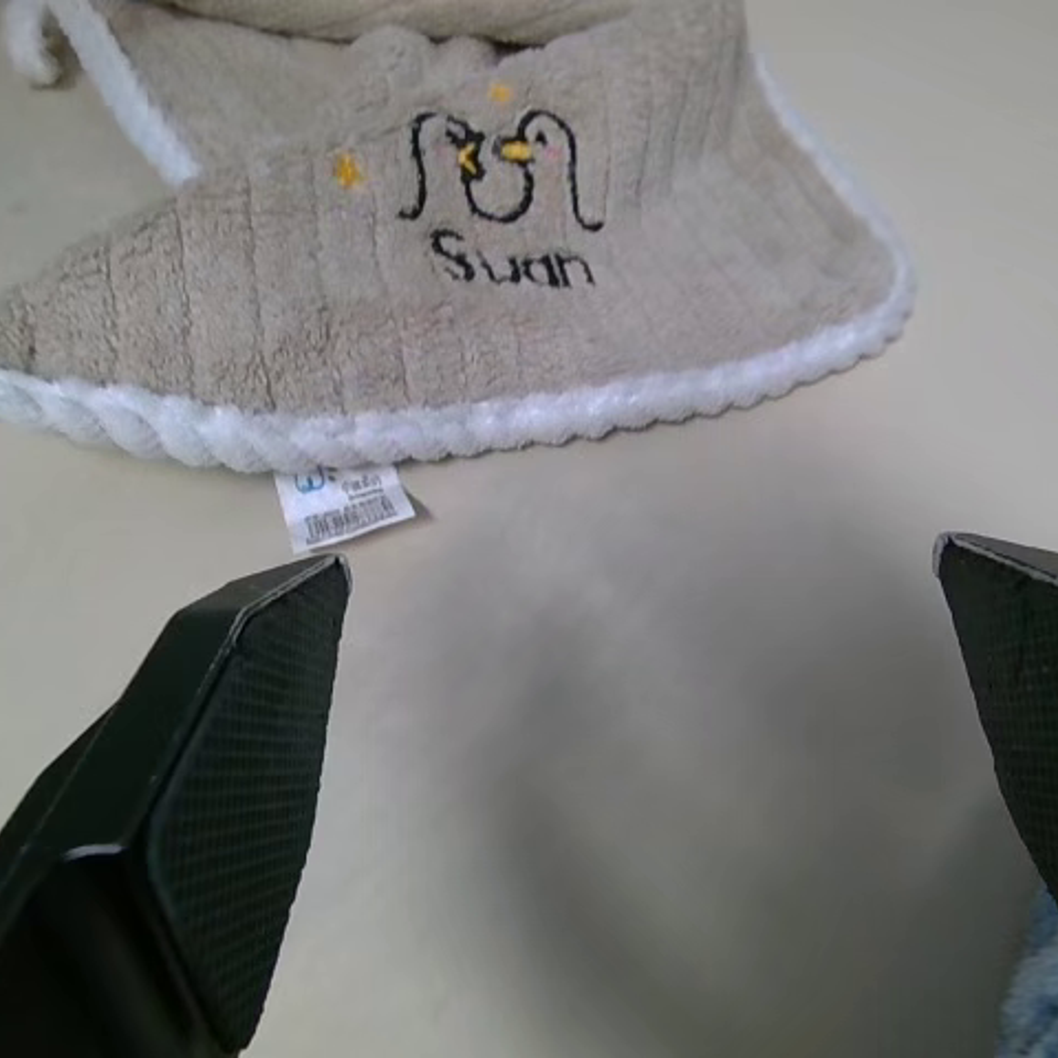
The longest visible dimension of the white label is 0.023 m.
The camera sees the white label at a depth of 0.168 m.
